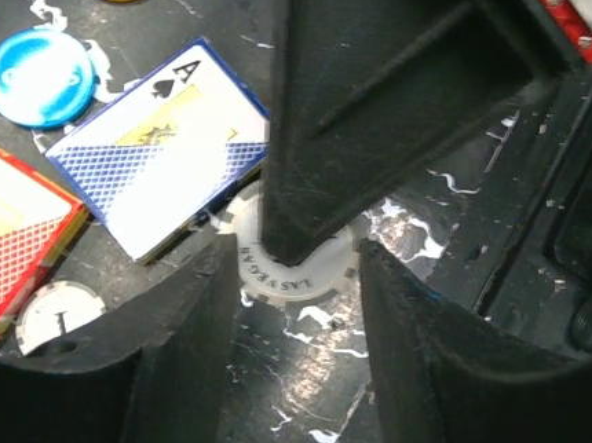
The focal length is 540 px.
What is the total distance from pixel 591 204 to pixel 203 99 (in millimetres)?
213

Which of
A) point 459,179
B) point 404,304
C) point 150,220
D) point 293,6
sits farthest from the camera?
point 459,179

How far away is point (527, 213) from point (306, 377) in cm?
14.9

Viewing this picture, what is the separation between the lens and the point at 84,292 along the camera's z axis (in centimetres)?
24.9

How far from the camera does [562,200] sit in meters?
0.29

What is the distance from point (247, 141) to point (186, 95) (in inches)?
1.39

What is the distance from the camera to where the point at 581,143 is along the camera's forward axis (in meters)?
0.30

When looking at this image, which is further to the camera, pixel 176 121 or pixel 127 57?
pixel 127 57

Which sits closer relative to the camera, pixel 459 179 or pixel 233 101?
pixel 233 101

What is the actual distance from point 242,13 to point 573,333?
24.3 cm

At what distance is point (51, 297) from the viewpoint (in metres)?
0.25

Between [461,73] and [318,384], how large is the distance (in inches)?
7.16

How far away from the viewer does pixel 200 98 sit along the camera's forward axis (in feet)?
0.82

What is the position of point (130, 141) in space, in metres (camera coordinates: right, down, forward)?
(-0.075, -0.037, 0.243)

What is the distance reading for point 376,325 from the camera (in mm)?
87

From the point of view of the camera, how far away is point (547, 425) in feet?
0.11

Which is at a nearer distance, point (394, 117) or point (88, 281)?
point (394, 117)

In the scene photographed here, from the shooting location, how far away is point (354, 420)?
0.26m

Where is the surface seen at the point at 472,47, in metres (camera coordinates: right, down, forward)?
(0.040, -0.039, 0.119)

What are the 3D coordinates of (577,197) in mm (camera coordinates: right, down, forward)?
(153, -13, 288)

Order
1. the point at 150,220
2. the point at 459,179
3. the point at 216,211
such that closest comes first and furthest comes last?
the point at 150,220
the point at 216,211
the point at 459,179

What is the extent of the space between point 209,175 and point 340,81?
0.430 feet

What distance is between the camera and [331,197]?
0.14 meters
